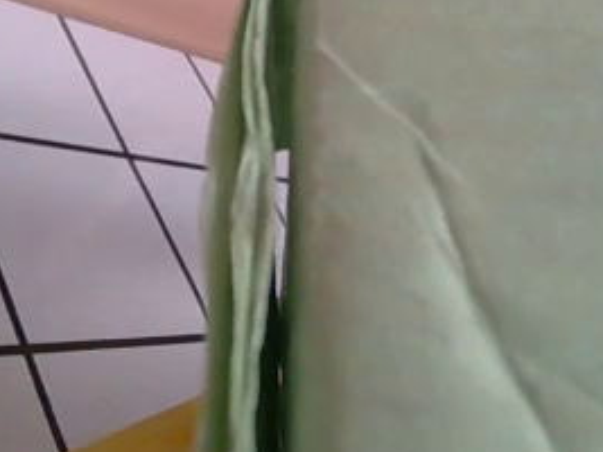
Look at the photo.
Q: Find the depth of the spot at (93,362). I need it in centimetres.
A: 32.4
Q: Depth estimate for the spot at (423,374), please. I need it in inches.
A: 2.7
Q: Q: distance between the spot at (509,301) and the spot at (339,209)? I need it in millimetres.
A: 16
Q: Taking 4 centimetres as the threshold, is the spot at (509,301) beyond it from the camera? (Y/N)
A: Y
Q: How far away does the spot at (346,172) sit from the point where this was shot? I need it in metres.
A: 0.079
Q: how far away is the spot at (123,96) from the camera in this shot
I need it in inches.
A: 17.9
